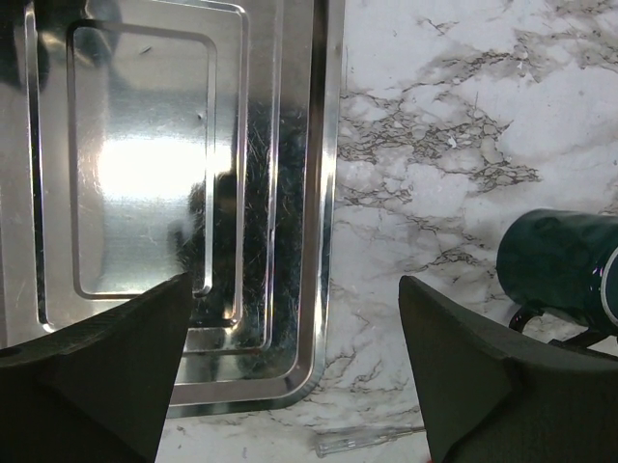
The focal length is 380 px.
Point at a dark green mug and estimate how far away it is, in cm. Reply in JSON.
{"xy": [556, 265], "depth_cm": 26.9}
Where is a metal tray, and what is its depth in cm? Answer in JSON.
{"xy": [168, 127], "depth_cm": 25.1}
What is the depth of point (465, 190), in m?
0.309
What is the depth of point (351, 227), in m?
0.291
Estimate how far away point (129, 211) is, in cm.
25.2
